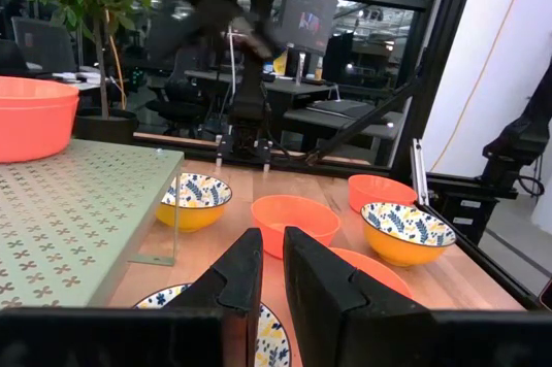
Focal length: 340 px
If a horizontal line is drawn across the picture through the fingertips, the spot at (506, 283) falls below it.
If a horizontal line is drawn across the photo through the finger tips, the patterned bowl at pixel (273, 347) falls below it.
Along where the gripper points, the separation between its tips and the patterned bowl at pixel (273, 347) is 84mm.
